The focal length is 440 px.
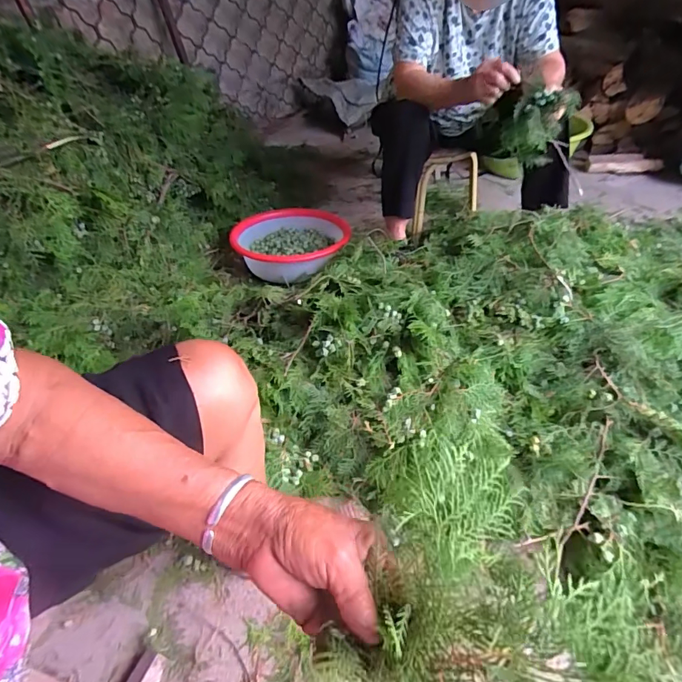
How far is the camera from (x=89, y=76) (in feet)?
4.613

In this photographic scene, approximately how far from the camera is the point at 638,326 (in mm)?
816

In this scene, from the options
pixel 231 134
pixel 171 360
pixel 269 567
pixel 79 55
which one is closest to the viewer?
pixel 269 567

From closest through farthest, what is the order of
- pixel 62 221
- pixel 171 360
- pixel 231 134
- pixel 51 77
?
pixel 171 360, pixel 62 221, pixel 51 77, pixel 231 134

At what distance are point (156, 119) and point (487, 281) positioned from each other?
1.166 metres

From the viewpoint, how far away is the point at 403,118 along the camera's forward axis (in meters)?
1.242

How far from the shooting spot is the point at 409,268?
105.9 centimetres

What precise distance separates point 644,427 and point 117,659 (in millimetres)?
908

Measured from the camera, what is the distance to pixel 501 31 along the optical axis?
112.9 centimetres

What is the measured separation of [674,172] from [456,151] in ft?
3.246

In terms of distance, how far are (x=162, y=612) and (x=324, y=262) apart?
2.930ft

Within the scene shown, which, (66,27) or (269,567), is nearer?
(269,567)

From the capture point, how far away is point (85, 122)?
124.2 centimetres

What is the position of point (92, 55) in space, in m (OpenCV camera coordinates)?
(-0.803, -0.922, 1.429)

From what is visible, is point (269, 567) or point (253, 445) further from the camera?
point (253, 445)

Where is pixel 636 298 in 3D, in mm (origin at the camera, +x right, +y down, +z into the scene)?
(561, -80, 841)

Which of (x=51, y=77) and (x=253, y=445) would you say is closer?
(x=253, y=445)

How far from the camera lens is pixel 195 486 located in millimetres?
313

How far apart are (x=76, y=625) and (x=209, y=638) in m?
0.215

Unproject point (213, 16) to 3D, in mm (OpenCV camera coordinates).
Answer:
(-564, -1437, 1957)

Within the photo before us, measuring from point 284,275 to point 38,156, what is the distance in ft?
2.162

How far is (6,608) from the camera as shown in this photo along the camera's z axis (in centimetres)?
34.1

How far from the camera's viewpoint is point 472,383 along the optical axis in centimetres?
79.3
